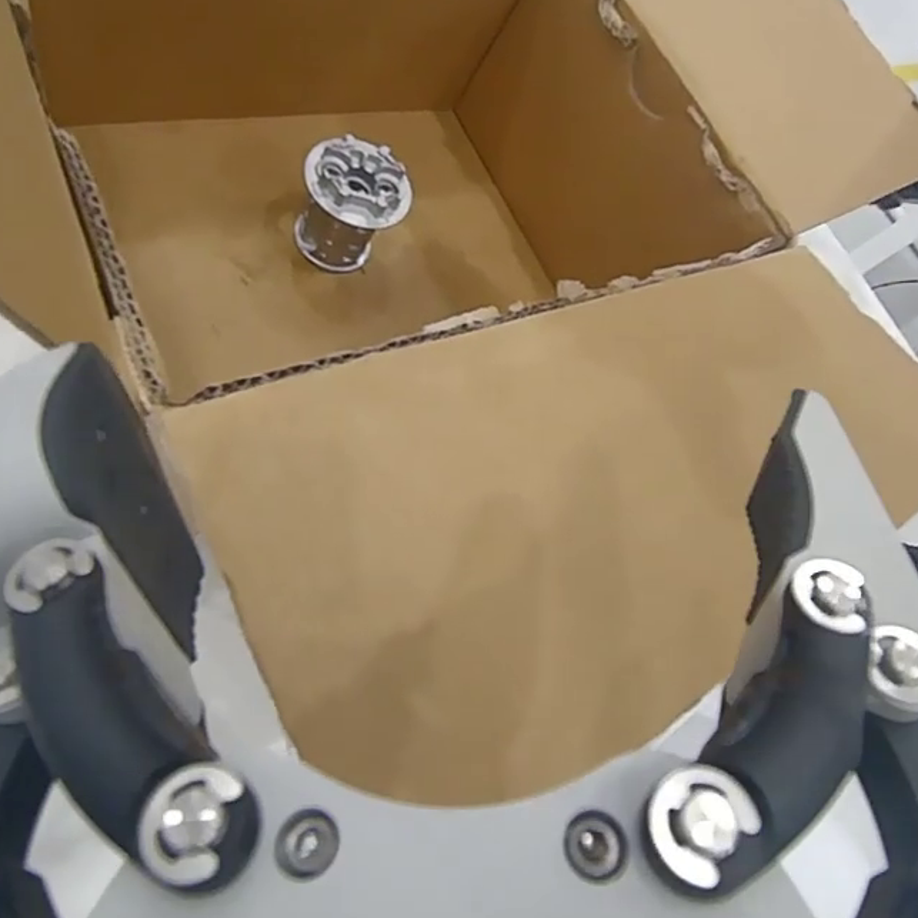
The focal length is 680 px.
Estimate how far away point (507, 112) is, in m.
0.453
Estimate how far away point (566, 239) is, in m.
0.445
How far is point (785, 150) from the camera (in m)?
0.351
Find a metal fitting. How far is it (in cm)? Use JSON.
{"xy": [357, 189], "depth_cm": 35.4}
